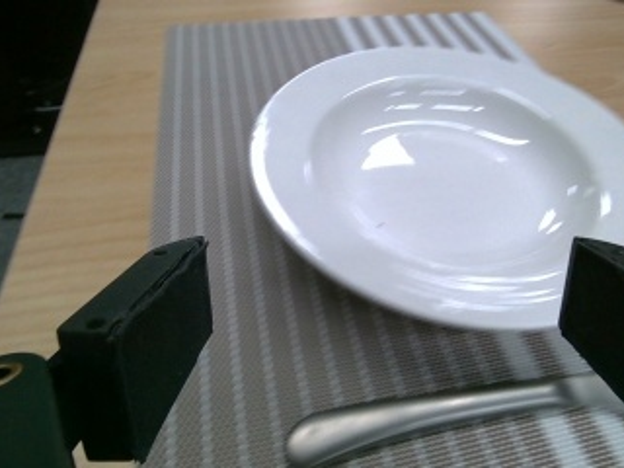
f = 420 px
Estimate depth: the spot at column 511, row 295. Report lengths in mm.
159 mm.
Give the pixel coordinates of a plate. (Use "none" if it's out of view.)
column 463, row 184
Point to the knife handle, then give the depth in mm. (Use "none" if it's out of view.)
column 443, row 418, 156 mm
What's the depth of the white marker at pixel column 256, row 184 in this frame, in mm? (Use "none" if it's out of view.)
none
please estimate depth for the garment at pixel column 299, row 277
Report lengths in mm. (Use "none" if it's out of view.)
none
Can you measure the spot at column 463, row 143 to the spot at column 359, row 207, in mm?
88 mm.
